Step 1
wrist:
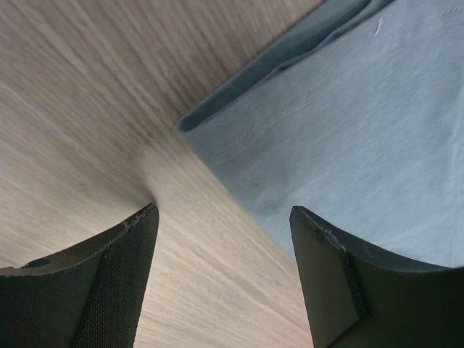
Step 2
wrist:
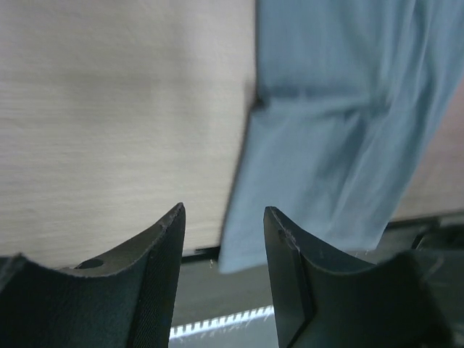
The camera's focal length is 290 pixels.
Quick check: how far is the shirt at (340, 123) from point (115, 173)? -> ~205 millimetres
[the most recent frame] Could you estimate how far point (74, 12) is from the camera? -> ~162 millimetres
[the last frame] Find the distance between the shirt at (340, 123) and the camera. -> ~268 millimetres
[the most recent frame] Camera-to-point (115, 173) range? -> ~220 millimetres
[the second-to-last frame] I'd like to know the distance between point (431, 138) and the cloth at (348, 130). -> ~70 millimetres
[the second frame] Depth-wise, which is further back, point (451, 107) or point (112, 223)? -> point (451, 107)
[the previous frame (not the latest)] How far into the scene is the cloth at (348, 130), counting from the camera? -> ~160 millimetres
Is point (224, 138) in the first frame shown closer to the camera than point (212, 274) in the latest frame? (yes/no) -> yes
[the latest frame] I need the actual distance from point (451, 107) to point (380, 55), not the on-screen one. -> ~133 millimetres
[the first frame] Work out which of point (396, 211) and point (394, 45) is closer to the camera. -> point (394, 45)
